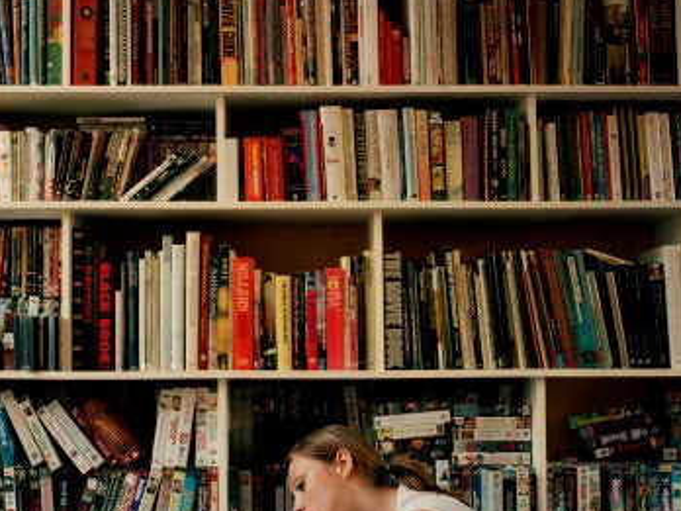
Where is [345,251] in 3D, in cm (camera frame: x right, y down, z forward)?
(1, -1, 314)

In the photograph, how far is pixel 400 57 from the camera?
2865 mm

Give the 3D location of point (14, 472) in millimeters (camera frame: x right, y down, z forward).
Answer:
(-850, 568, 2765)

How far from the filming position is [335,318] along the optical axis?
281 cm

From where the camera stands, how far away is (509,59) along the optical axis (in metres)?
2.90

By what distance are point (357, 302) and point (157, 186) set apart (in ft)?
1.99

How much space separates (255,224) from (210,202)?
0.37 m

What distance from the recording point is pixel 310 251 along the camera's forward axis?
3.14 meters

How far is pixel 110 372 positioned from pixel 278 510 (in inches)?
22.4

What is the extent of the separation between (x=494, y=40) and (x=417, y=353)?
2.78 feet

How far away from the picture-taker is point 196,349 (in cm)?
276

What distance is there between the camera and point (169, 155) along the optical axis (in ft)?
9.54

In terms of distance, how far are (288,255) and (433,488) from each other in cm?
106

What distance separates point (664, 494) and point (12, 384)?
1.76m

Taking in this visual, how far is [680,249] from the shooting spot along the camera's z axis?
2882mm

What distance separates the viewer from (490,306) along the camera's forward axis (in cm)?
286

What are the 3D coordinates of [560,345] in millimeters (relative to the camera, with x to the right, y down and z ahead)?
(570, 234, 2866)

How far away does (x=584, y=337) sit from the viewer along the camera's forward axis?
2.87 m
